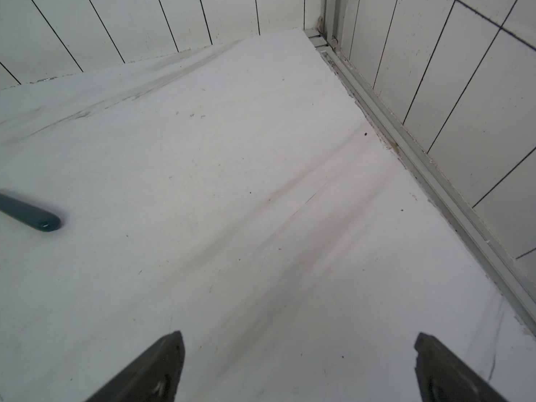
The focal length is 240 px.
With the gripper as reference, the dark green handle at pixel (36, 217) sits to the left.
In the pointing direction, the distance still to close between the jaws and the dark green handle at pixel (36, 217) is 11.1 centimeters.
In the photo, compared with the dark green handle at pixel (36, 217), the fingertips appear lower.
